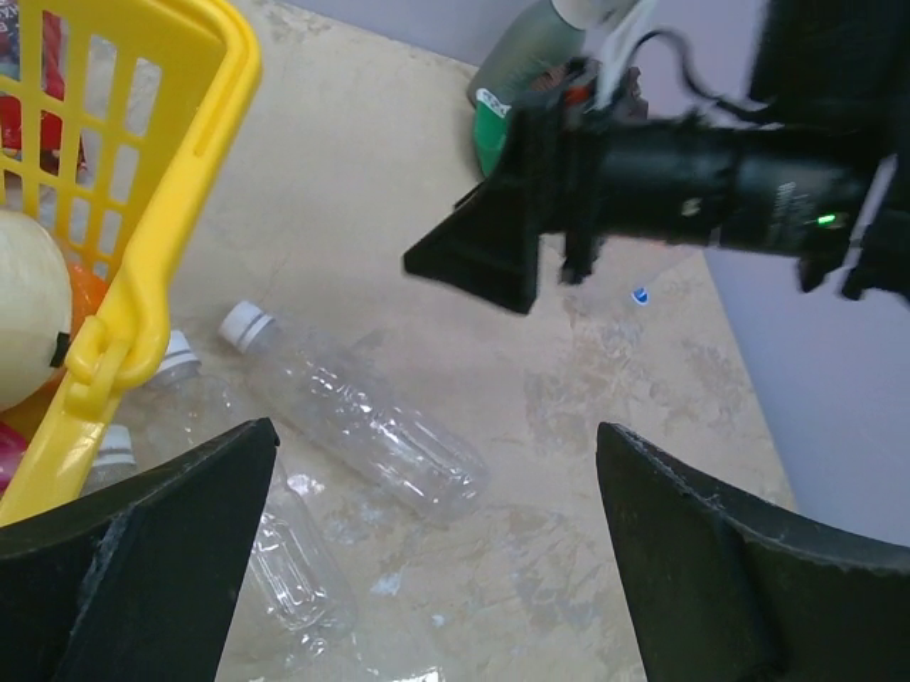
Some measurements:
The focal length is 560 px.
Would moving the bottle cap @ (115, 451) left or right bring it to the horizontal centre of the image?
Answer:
right
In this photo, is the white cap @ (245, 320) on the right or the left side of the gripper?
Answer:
left
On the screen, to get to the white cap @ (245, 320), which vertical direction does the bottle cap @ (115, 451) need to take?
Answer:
up
